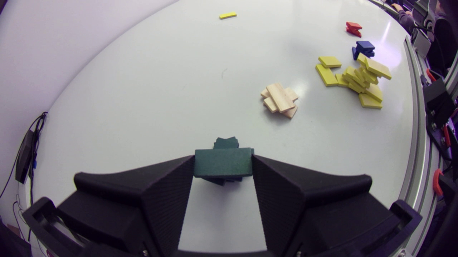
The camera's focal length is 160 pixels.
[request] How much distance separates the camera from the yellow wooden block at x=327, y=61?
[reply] 20.4 centimetres
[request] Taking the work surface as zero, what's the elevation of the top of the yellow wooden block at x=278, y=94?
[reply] 1.7 centimetres
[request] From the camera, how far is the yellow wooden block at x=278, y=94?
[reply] 18.0 centimetres
